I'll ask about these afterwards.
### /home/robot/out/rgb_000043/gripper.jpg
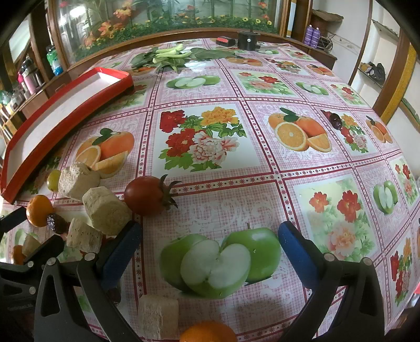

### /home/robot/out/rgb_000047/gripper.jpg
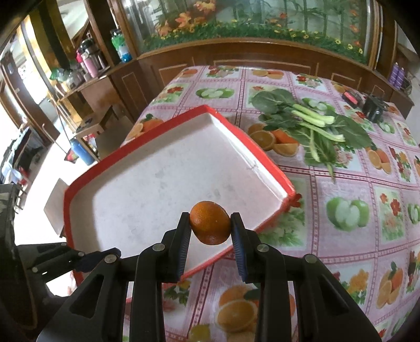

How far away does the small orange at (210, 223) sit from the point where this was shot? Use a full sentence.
Relative to the camera, the small orange at (210, 223) sits at a depth of 104 millimeters.
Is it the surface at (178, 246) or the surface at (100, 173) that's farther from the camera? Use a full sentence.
Measured from the camera, the farther of the surface at (178, 246) and the surface at (100, 173) is the surface at (100, 173).
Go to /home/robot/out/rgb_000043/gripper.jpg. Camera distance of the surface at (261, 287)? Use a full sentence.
The camera sees the surface at (261, 287) at a depth of 86 millimeters.
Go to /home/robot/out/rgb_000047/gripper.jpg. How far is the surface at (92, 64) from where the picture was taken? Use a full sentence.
In camera coordinates, the surface at (92, 64) has a depth of 776 millimeters.
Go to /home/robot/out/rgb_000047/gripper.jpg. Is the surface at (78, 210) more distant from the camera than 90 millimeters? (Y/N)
Y
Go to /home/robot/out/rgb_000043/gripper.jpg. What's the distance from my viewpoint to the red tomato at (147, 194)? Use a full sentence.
The image puts the red tomato at (147, 194) at a depth of 99 millimeters.
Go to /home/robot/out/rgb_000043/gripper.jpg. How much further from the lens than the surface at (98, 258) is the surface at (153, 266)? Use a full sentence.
The depth of the surface at (153, 266) exceeds that of the surface at (98, 258) by 35 millimeters.
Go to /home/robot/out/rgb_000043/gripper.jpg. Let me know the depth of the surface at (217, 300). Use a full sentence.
By my estimate, the surface at (217, 300) is 83 millimeters from the camera.
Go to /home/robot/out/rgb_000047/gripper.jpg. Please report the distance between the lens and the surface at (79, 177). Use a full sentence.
The surface at (79, 177) lies at roughly 207 millimeters from the camera.
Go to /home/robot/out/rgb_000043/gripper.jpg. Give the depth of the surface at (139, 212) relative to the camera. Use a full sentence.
The image puts the surface at (139, 212) at a depth of 102 millimeters.
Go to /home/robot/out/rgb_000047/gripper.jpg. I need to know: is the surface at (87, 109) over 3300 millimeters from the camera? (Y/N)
N
